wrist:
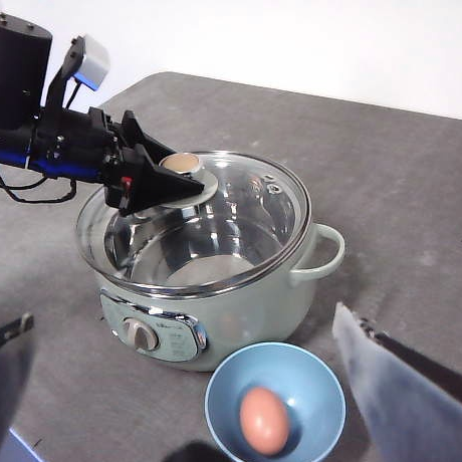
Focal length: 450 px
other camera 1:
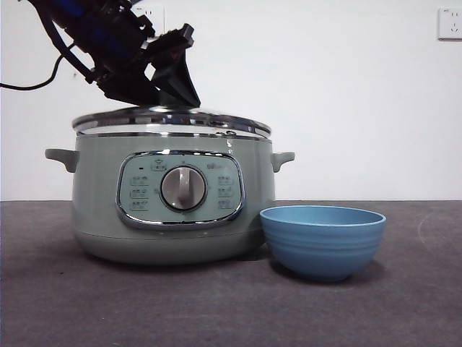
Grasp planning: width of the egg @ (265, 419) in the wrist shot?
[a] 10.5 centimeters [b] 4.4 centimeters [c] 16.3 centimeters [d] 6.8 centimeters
b

